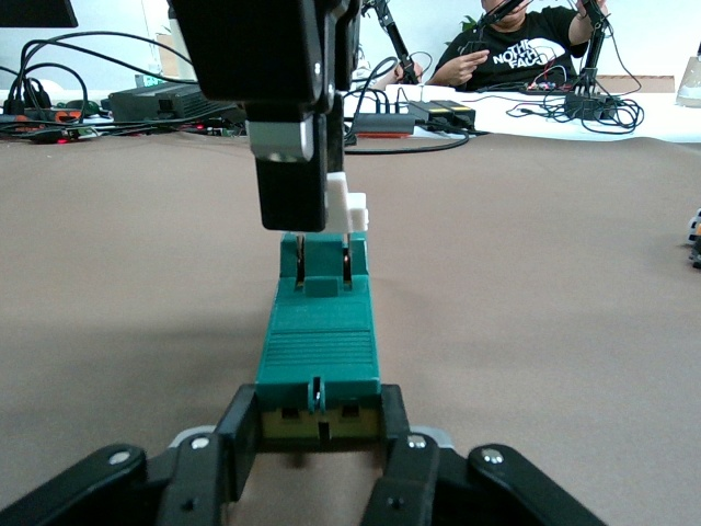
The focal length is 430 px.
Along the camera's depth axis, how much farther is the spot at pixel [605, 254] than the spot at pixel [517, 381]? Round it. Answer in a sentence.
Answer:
The spot at pixel [605, 254] sits 4 inches further back.
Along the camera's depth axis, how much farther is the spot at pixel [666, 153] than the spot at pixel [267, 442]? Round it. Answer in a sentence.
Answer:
The spot at pixel [666, 153] sits 15 inches further back.
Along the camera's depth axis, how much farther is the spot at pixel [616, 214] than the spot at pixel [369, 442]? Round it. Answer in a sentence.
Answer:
The spot at pixel [616, 214] sits 8 inches further back.
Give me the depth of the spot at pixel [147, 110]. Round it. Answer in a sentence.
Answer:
The spot at pixel [147, 110] sits about 26 inches away.
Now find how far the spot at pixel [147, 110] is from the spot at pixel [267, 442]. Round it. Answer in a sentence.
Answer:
I get 26 inches.
